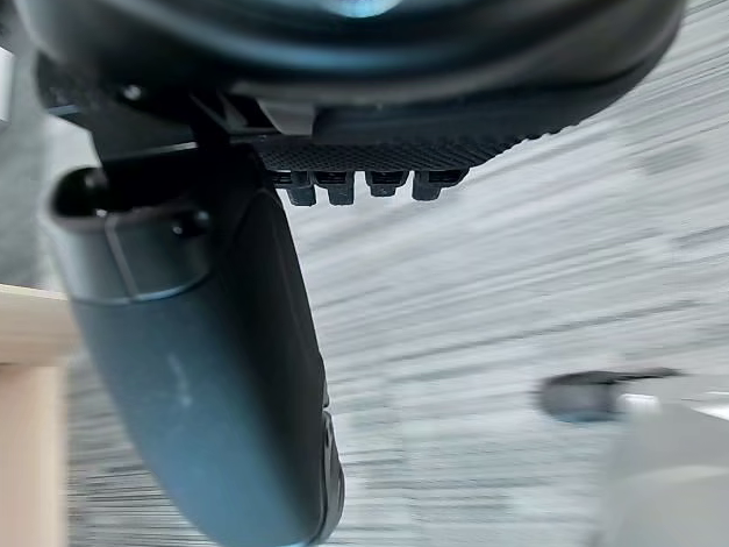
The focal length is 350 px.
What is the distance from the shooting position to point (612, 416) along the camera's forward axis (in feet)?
1.546

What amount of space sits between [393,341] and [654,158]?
490 millimetres

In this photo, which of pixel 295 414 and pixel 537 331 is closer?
pixel 295 414

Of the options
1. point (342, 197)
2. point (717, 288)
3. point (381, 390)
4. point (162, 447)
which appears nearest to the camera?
point (162, 447)

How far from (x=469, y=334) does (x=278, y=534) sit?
52.9 centimetres

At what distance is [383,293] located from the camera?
0.659 meters

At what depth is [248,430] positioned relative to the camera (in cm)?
6.7

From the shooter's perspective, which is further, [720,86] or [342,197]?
[720,86]

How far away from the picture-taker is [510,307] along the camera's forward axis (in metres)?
0.553

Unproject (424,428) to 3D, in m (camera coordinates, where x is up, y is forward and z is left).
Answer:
(-0.259, 0.580, -0.101)

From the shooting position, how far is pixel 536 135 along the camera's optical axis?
0.062 m

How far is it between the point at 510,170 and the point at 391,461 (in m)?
0.536

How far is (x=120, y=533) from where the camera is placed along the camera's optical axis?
892 mm

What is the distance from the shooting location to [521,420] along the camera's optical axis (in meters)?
0.518

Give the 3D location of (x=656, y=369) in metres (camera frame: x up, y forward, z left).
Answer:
(-0.130, 0.463, -0.395)

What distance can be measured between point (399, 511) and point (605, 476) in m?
0.314

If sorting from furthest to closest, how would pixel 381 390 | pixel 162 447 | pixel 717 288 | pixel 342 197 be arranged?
pixel 381 390 → pixel 717 288 → pixel 342 197 → pixel 162 447

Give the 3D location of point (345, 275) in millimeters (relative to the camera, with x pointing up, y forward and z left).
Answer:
(-3, 705, 37)

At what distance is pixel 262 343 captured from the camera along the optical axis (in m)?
0.065

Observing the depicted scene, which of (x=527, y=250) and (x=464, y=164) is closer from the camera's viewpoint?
(x=464, y=164)

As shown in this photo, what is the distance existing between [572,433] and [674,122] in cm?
47.6

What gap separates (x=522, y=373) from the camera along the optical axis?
52.9 cm

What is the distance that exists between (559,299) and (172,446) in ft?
1.864
